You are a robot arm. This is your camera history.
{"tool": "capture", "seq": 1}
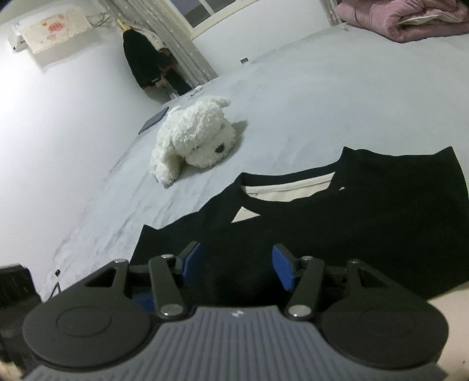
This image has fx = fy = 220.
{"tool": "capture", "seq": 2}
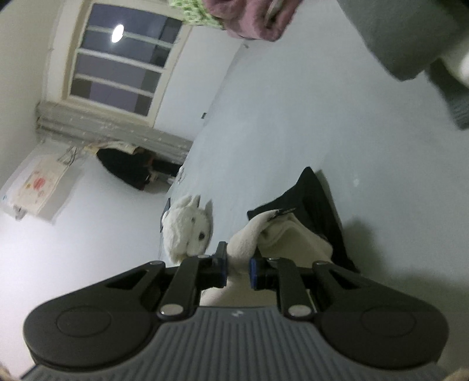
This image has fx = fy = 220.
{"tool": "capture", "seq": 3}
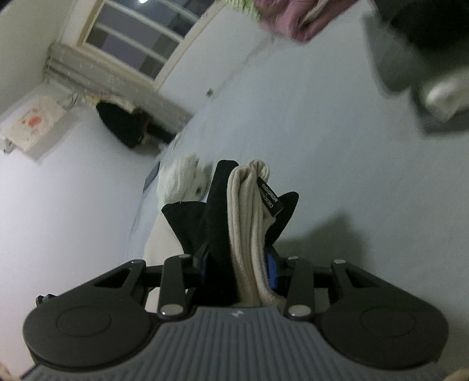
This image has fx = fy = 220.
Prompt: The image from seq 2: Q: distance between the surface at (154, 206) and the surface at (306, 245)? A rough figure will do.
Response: About 262 centimeters.

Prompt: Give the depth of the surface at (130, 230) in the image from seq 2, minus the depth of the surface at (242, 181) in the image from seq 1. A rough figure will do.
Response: 186 centimeters.

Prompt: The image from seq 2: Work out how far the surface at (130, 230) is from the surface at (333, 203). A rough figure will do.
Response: About 234 centimeters.

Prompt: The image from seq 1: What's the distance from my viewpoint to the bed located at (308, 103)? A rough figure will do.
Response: About 40 centimeters.

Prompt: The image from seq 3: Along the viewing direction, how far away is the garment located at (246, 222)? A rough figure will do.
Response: About 12 centimeters.

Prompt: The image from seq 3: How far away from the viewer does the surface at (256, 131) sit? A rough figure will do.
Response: About 53 centimeters.

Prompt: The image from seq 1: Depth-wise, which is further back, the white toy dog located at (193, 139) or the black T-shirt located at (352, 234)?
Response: The white toy dog.

